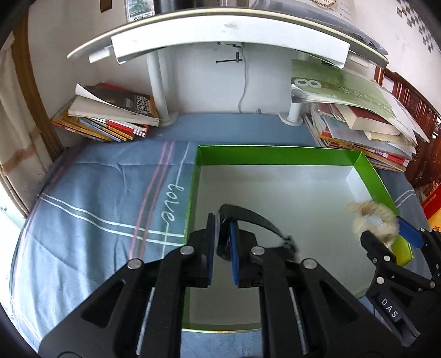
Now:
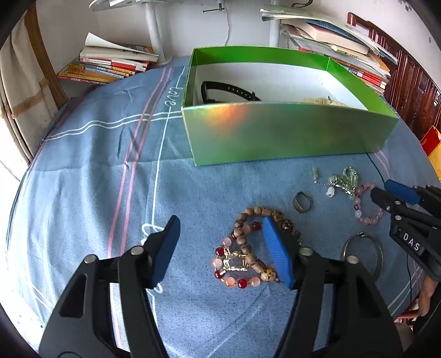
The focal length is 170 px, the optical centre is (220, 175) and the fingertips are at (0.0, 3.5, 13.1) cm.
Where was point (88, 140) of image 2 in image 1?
[81, 239]
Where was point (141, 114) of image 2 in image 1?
[135, 227]
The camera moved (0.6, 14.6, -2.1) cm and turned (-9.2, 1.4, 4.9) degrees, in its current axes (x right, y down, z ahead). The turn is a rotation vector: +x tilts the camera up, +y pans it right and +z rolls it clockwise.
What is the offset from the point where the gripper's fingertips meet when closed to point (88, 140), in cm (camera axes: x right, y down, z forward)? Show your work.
In image 1: (81, 239)
Lens distortion: too large to triangulate
Estimated depth ≈ 21.9 cm
Right of the camera ≈ -22.4 cm
Down from the camera ≈ -5.8 cm
Offset = (right, down, depth) − fingertips = (-22.4, -5.8, 21.9) − (0.0, 3.5, 13.1) = (-22.4, -9.3, 8.8) cm
Between the fingers? no
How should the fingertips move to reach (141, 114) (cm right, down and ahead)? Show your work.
In image 1: (135, 227)
Lens distortion: too large to triangulate
Estimated depth ≈ 24.5 cm
Right of the camera ≈ -12.9 cm
Down from the camera ≈ -9.9 cm
Offset = (right, down, depth) − fingertips = (-12.9, -9.9, 24.5) − (0.0, 3.5, 13.1) = (-12.9, -13.4, 11.4) cm
Between the fingers? no
